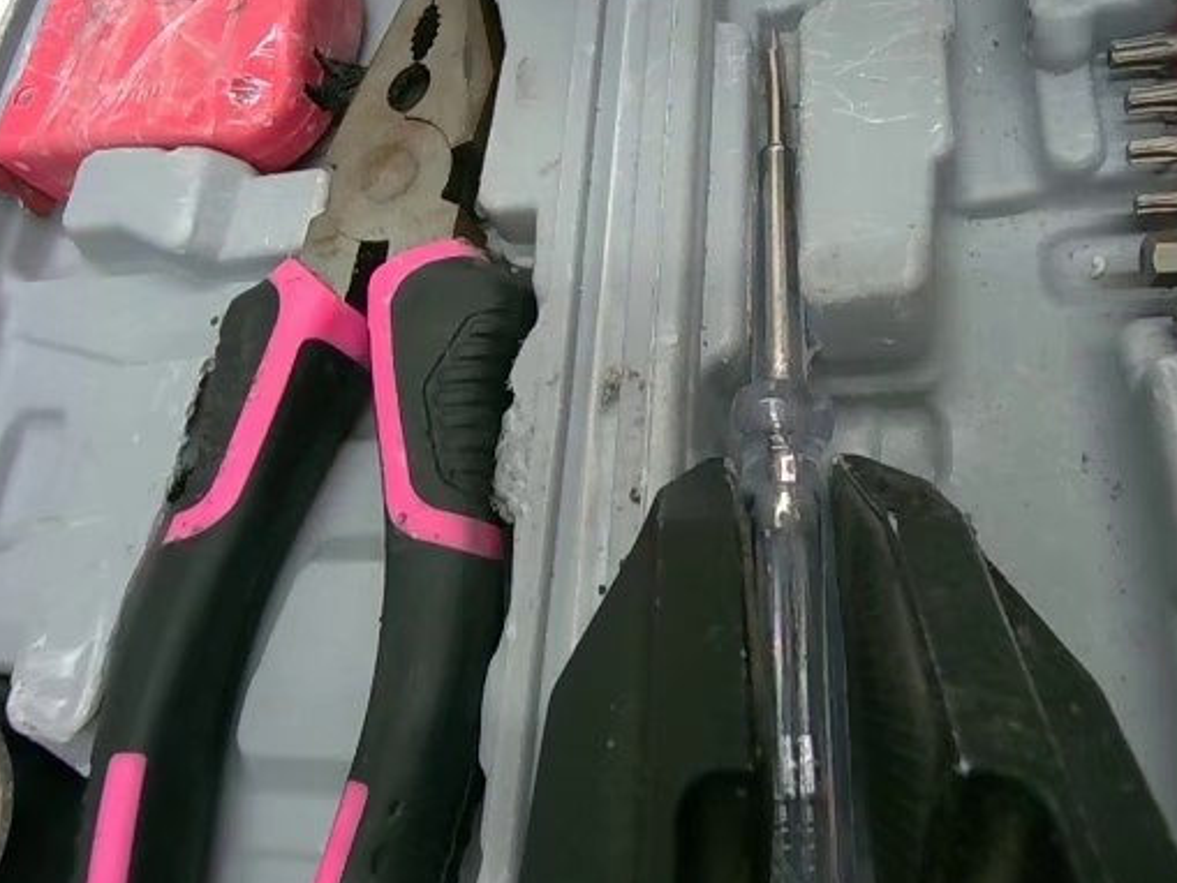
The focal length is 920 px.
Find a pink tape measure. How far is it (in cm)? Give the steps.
Location: (158, 10)
Endpoints: (21, 70), (362, 6)
Size in pixels = sqrt((362 - 21)^2 + (70 - 6)^2) = 347 px
Actual size: about 6.2 cm
Depth = focal length * actual size / size in pixels = 920 * 6.2 / 347 = 16.4 cm
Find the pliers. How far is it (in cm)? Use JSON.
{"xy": [405, 440], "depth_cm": 11.2}
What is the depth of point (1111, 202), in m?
0.115
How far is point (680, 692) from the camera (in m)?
0.064
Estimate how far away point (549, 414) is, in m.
0.112
